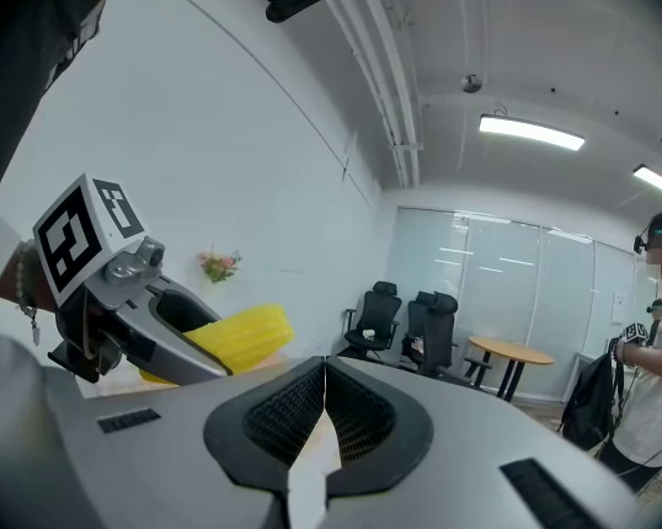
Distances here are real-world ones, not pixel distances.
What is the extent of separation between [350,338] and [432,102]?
3.14 meters

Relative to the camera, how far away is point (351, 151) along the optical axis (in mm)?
1721

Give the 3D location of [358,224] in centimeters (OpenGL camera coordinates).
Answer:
(32.5, 47.1, -213.0)

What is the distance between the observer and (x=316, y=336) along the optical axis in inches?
68.43

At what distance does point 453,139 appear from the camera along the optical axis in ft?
7.11

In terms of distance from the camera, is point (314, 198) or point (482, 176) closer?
point (314, 198)

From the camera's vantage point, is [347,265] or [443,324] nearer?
[443,324]

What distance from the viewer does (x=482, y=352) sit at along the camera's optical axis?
1879 mm

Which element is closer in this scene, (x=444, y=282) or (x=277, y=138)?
(x=277, y=138)

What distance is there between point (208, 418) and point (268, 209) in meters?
1.10

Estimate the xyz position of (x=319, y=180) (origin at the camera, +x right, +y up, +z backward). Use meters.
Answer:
(-0.093, 0.663, -1.376)

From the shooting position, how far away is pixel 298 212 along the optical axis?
124.7cm

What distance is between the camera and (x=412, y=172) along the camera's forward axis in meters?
2.23

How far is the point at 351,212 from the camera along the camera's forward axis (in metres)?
1.93

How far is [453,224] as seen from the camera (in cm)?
229.9

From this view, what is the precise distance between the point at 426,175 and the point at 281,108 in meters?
2.39

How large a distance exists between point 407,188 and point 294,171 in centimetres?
209.0
